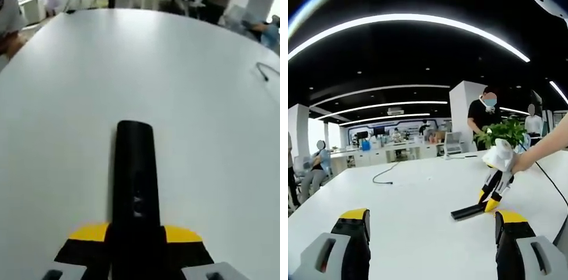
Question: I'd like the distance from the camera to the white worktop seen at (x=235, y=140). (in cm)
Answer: 18.7 cm.

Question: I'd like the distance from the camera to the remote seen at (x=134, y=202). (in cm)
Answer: 11.0 cm.

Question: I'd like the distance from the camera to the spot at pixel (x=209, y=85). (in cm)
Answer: 24.7 cm.

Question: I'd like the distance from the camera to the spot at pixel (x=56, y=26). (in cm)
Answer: 36.6 cm.

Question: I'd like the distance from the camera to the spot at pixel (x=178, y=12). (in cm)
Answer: 163.0 cm.

